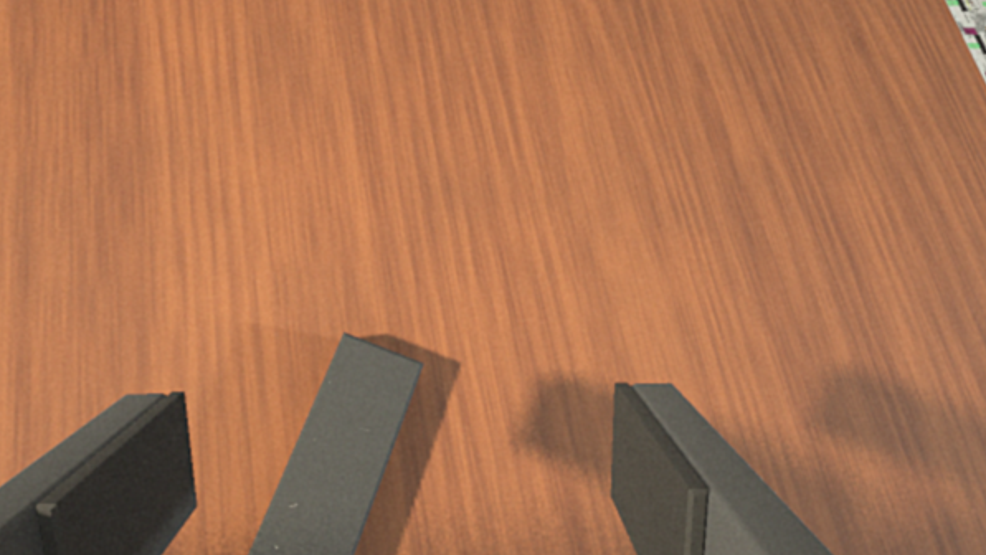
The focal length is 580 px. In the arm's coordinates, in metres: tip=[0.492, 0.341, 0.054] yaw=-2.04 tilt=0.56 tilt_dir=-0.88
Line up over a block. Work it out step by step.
Block: pixel (332, 478)
Where the gripper would land: (363, 449)
Offset right in the image ≈ -0.008 m
Offset up in the image ≈ -0.008 m
Image right, in the arm's axes = (cos(yaw), sin(yaw)) = (cos(-2.04), sin(-2.04)) = (-0.452, -0.892)
Image up, in the arm's axes = (-sin(yaw), cos(yaw)) = (0.892, -0.452)
Move = offset right · image right + offset up · image up = -0.008 · (-0.452, -0.892) + (-0.008) · (0.892, -0.452) = (-0.004, 0.011) m
Goal = tip + move = (0.492, 0.341) + (-0.004, 0.011) = (0.488, 0.352) m
Length of the move = √((-0.004)² + 0.011²) = 0.012 m
Lined up already (within 0.02 m)? 0.012 < 0.02, so yes
